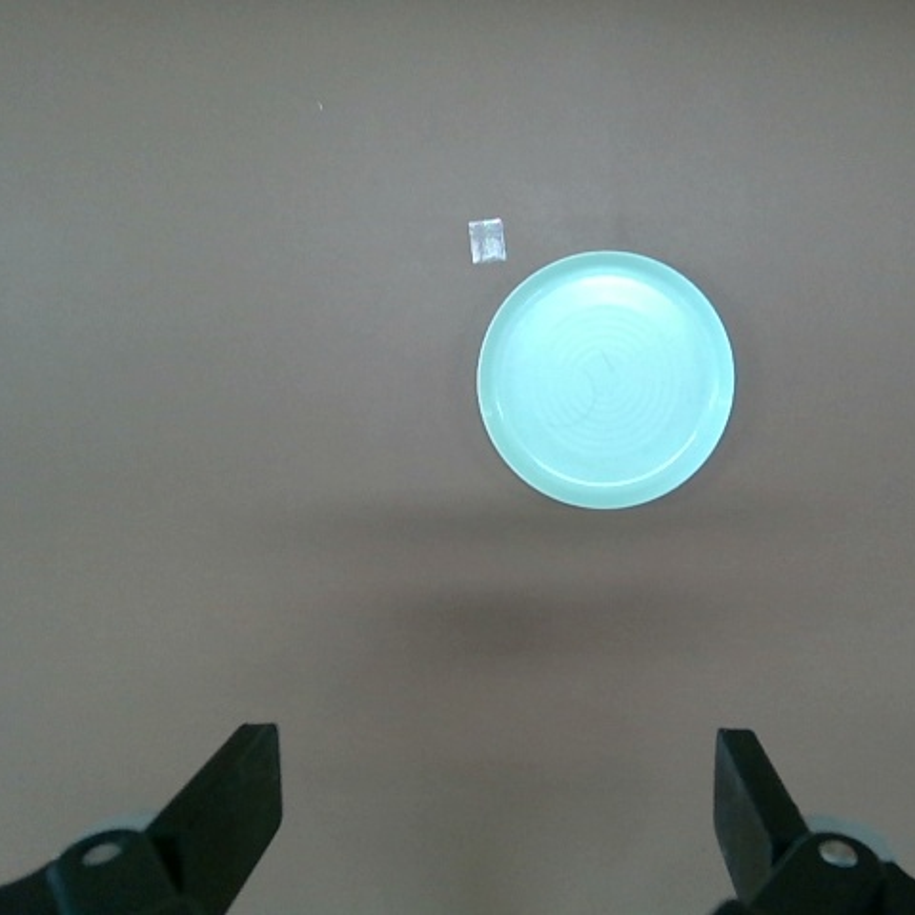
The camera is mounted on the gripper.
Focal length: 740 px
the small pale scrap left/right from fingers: left: 3.3 cm
